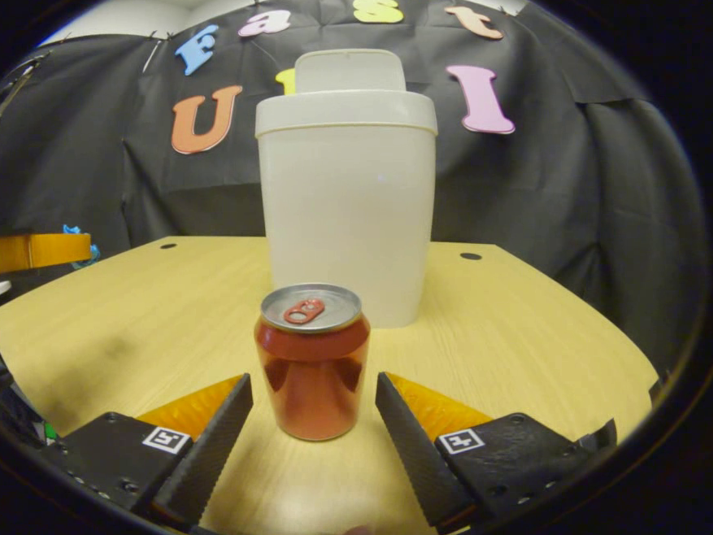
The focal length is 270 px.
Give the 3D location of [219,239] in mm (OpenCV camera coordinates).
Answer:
(-432, -103, 736)

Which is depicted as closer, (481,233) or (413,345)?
(413,345)

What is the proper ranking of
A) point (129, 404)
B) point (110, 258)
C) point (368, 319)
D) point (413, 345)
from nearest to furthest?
point (129, 404) → point (413, 345) → point (368, 319) → point (110, 258)

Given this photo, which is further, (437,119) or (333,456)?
(437,119)

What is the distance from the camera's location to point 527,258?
70.9 centimetres

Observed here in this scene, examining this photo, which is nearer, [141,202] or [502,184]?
[502,184]

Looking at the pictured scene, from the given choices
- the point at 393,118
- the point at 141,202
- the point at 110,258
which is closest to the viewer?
the point at 393,118

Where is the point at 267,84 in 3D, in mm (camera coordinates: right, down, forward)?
(-272, -711, 628)

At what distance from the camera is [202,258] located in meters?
0.535

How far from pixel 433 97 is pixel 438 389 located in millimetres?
817

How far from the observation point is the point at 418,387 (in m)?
0.125

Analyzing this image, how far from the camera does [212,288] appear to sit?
38.2 cm

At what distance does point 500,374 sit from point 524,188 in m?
0.692

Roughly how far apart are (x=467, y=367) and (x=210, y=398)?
23.0 centimetres

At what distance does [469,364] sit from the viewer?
231mm

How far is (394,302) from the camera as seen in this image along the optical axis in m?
0.299

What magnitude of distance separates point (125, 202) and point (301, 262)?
1.052 meters

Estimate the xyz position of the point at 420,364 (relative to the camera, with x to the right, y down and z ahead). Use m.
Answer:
(0.067, 0.109, 0.237)

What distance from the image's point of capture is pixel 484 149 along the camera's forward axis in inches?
24.15

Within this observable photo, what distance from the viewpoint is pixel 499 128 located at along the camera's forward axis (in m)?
0.559

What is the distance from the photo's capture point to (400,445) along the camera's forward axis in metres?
0.092

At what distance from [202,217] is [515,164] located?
105.3cm

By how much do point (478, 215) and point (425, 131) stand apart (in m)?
0.558
